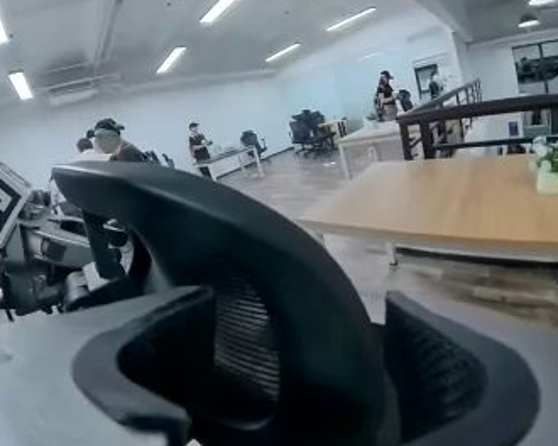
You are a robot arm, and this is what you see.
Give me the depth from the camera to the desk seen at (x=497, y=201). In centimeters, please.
about 78.4 centimeters

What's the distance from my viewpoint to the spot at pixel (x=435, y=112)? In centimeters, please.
about 139.6 centimeters

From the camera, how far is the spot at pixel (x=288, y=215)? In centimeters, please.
about 363.8 centimeters

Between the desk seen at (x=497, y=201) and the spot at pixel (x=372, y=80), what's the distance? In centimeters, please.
about 639.5 centimeters

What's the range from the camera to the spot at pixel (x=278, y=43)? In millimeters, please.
about 6165 millimeters

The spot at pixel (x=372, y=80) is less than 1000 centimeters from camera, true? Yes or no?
yes

